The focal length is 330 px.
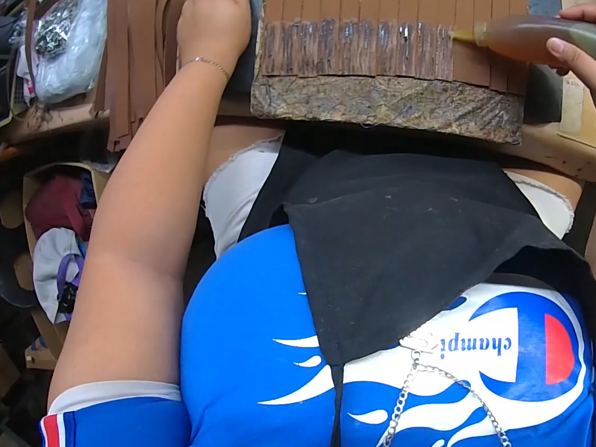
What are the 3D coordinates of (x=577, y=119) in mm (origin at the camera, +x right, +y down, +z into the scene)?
(325, -141, 272)

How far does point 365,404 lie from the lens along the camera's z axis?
132 millimetres

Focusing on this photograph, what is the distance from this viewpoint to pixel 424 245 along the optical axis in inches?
6.75

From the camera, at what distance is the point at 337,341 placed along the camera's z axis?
0.468ft

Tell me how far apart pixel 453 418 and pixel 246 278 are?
0.133 m

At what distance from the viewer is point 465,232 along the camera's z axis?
17.7 cm

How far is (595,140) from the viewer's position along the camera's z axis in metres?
0.272

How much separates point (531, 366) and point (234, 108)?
0.397 metres

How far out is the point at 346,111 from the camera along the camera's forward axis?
0.315 meters

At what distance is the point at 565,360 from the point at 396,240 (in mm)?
124

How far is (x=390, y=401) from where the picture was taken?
13.0 cm

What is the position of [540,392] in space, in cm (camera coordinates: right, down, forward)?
(12.2, 8.8, 11.8)

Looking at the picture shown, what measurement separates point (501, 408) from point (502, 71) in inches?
12.26

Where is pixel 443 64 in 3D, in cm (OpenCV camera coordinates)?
(13.7, -16.6, 27.8)

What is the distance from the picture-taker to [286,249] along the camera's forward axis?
18.7 cm

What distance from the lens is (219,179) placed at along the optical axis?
1.318ft
